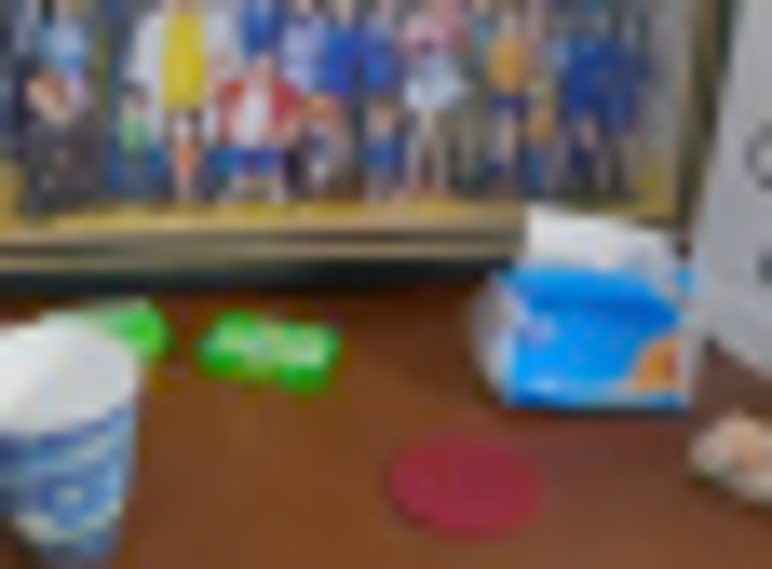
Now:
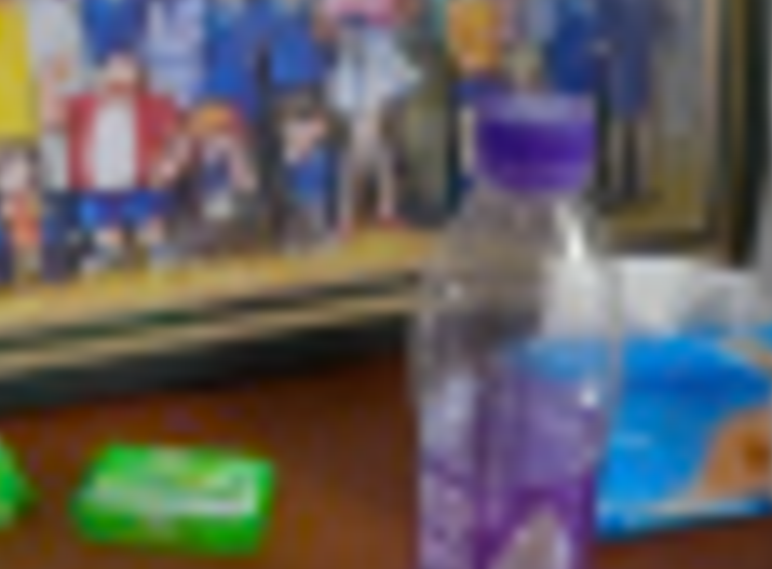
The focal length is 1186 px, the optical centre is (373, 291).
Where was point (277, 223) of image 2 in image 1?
[359, 182]
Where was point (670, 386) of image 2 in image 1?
[610, 308]
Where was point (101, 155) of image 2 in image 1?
[243, 122]
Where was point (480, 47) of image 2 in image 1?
[512, 73]
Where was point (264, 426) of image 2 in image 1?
[335, 313]
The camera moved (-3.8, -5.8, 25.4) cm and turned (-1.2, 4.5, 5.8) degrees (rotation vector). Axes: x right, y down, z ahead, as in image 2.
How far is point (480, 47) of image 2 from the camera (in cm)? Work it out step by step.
Match in image 1: (512, 73)
Lens distortion: small
Without the rotation = (512, 73) rotated by (1.2, -4.5, -5.8) degrees = (395, 40)
Shift in x = 395 - 480 = -85 px
Pixels from centre = 395 - 373 = 22 px
Depth = (focal length * move right - pixels from centre * move ahead) / shift = (1186 * (-3.8) - 22 * 25.4) / (-85) = (-4506.8 - 558.8) / (-85) = -5065.6 / (-85) = 59.6 cm
